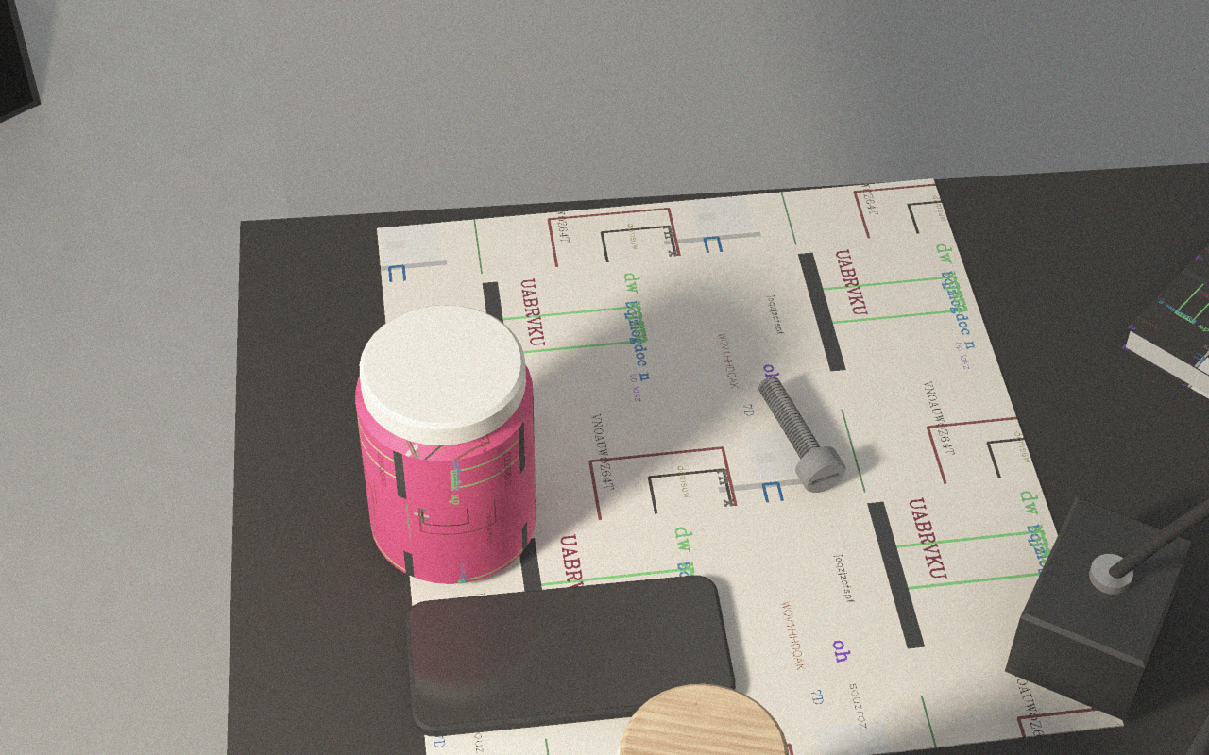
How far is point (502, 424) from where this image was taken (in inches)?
36.55

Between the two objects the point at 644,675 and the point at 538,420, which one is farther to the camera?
the point at 538,420

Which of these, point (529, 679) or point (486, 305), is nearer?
point (529, 679)

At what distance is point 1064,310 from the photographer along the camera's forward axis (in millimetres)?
1122

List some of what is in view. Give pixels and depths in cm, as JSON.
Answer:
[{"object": "phone", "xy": [561, 653], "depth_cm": 96.4}, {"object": "bolt", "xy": [813, 458], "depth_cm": 102.4}]

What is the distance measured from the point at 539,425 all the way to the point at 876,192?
0.255 meters

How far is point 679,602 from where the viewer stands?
0.983m

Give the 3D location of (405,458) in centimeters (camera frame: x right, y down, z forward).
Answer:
(-8.8, 3.6, 92.4)

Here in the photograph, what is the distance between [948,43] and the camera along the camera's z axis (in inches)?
62.62

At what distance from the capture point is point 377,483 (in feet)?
3.138

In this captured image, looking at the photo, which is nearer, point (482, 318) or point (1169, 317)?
point (482, 318)

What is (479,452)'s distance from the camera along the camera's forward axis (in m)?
0.923

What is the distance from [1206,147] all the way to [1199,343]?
666mm

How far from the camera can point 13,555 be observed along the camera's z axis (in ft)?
6.786

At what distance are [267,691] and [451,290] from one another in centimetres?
26.4

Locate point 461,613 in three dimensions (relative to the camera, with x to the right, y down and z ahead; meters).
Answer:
(-0.067, 0.111, 0.977)

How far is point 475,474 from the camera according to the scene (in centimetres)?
93.2

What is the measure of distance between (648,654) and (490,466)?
117mm
